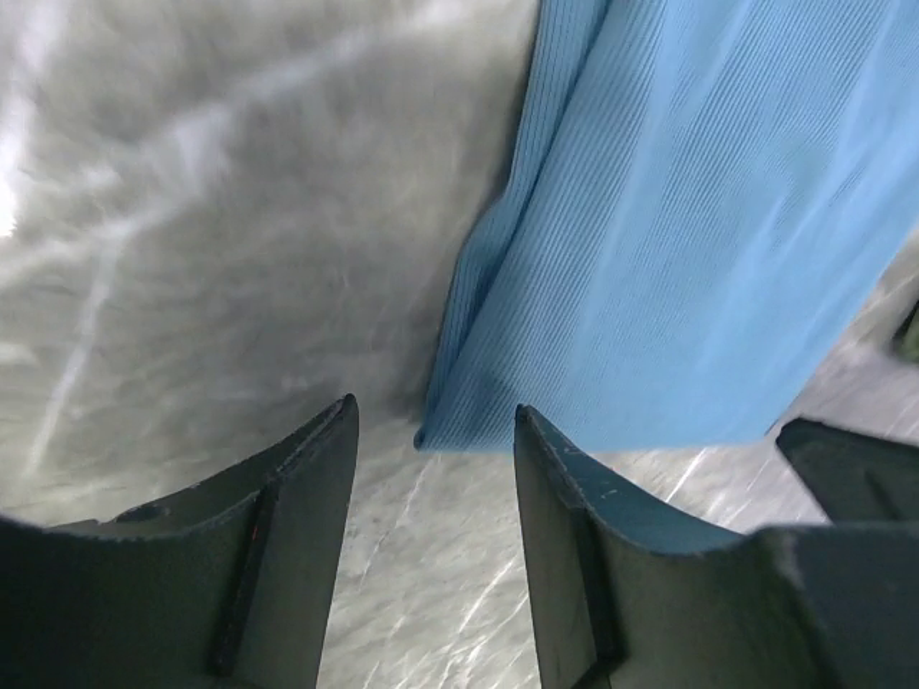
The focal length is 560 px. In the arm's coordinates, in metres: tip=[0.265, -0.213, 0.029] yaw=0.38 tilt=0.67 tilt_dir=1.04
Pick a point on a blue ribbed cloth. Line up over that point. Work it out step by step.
Blue ribbed cloth: at (707, 204)
Where the gripper would land: (402, 382)
Error right in the image ~ 0.098 m
Error up in the image ~ 0.044 m
Image right, in the arm's axes = (cos(yaw), sin(yaw)) = (cos(0.38), sin(0.38)) = (0.929, 0.371)
Image up, in the arm's axes = (-sin(yaw), cos(yaw)) = (-0.371, 0.929)
Move = error right * image right + error up * image up = 0.098 * (0.929, 0.371) + 0.044 * (-0.371, 0.929) = (0.075, 0.077) m
Goal = tip + move = (0.265, -0.213) + (0.075, 0.077) = (0.340, -0.136) m
Distance to move = sqrt(0.075**2 + 0.077**2) = 0.107 m
Lined up already (within 0.02 m)? 0.107 >= 0.02, so no
